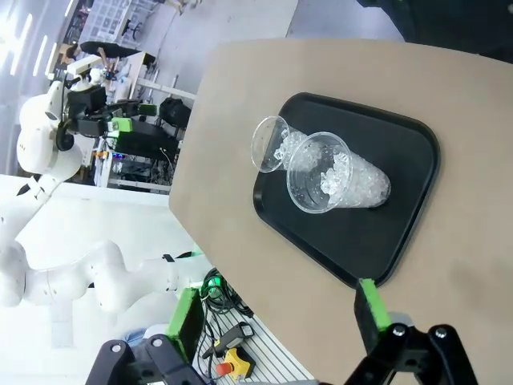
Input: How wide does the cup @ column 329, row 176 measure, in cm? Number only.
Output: 8.0
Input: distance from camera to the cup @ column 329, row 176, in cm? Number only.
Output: 36.3
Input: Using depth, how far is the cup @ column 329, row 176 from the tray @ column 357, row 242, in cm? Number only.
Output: 13.0
